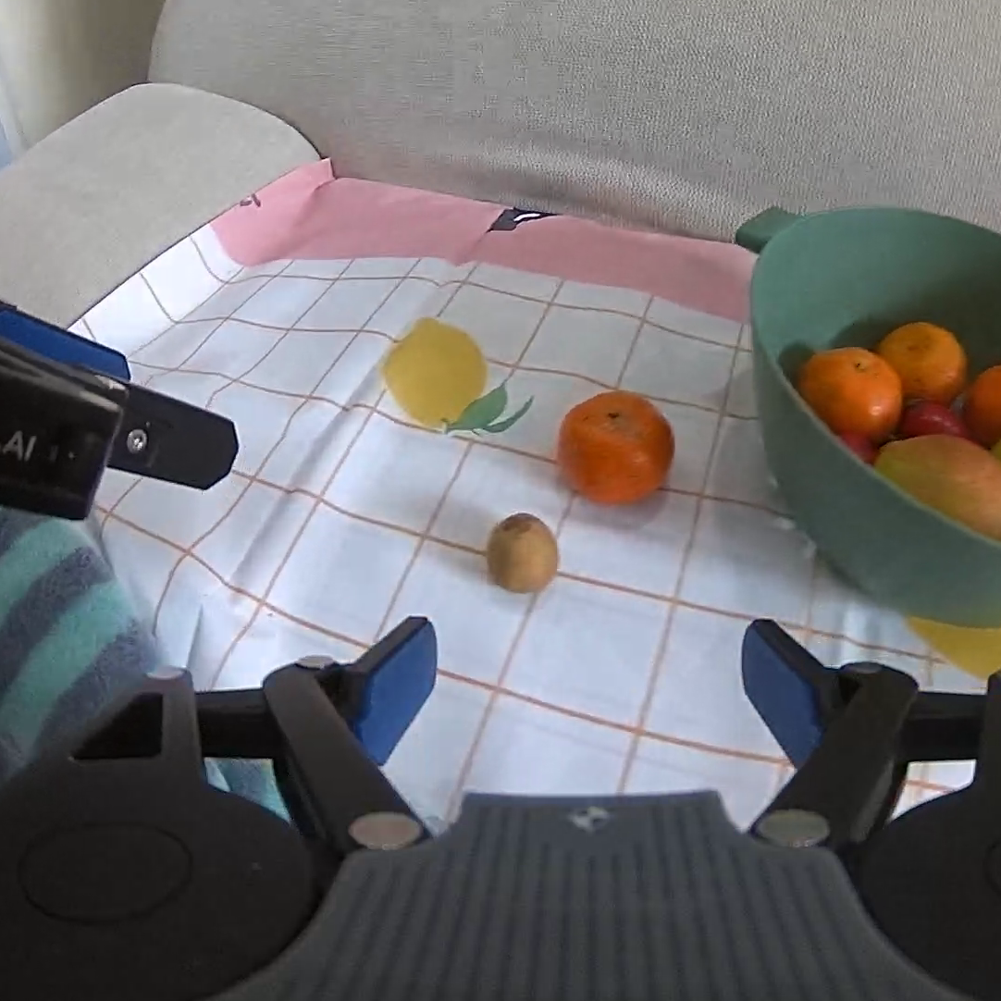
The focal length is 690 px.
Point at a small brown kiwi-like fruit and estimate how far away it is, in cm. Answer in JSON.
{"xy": [522, 550], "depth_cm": 23.5}
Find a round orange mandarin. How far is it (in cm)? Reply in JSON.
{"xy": [614, 447], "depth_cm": 25.1}
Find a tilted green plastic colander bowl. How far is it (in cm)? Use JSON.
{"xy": [973, 586], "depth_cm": 18.4}
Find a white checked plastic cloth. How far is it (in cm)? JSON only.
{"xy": [306, 547], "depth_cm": 25.7}
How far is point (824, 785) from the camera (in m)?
0.065
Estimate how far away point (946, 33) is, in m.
0.334
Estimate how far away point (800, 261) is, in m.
0.275
